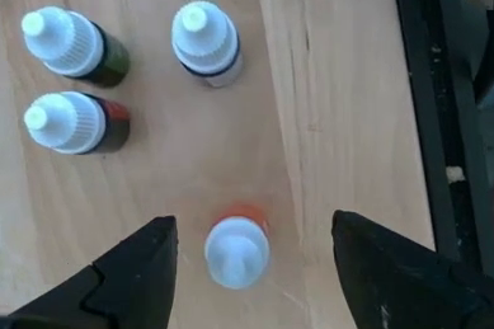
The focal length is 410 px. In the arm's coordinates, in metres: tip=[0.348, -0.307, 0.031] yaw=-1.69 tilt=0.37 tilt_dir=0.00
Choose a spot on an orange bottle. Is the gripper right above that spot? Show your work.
Orange bottle: at (236, 254)
Going straight down, the gripper lands at: (252, 224)
Error right in the picture ≈ -0.004 m
Error up in the picture ≈ -0.007 m
Picture right, in the arm's axes = (cos(yaw), sin(yaw)) = (cos(-1.69), sin(-1.69)) = (-0.119, -0.993)
Picture up, in the arm's axes = (-sin(yaw), cos(yaw)) = (0.993, -0.119)
Move = error right * picture right + error up * picture up = -0.004 * (-0.119, -0.993) + (-0.007) * (0.993, -0.119) = (-0.006, 0.005) m
Target = tip + move = (0.348, -0.307) + (-0.006, 0.005) = (0.342, -0.302) m
Length of the move = sqrt((-0.006)^2 + 0.005^2) = 0.008 m
Lined up (within 0.02 m)? 0.008 < 0.02, so yes
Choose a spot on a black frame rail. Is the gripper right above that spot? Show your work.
Black frame rail: at (440, 109)
Going straight down, the gripper lands at: (252, 224)
Error right in the picture ≈ 0.064 m
Error up in the picture ≈ 0.034 m
Picture right, in the arm's axes = (cos(yaw), sin(yaw)) = (cos(-1.69), sin(-1.69)) = (-0.119, -0.993)
Picture up, in the arm's axes = (-sin(yaw), cos(yaw)) = (0.993, -0.119)
Move = error right * picture right + error up * picture up = 0.064 * (-0.119, -0.993) + 0.034 * (0.993, -0.119) = (0.026, -0.068) m
Target = tip + move = (0.348, -0.307) + (0.026, -0.068) = (0.374, -0.375) m
Length of the move = sqrt(0.026^2 + (-0.068)^2) = 0.073 m
Lined up (within 0.02 m)? 0.073 >= 0.02, so no
